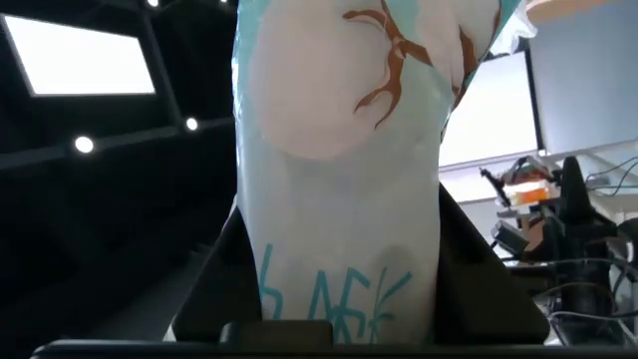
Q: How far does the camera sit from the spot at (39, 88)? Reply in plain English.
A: I'd say 1.94 m.
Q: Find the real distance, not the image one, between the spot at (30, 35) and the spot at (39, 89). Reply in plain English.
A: It's about 0.32 m.
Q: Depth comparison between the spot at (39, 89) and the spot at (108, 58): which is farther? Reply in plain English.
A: The spot at (108, 58) is further.
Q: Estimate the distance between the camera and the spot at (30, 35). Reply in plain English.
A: Looks like 1.92 m.
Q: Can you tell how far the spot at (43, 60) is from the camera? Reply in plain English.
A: Close to 1.96 m.
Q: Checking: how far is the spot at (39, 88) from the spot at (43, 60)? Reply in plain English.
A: approx 0.18 m
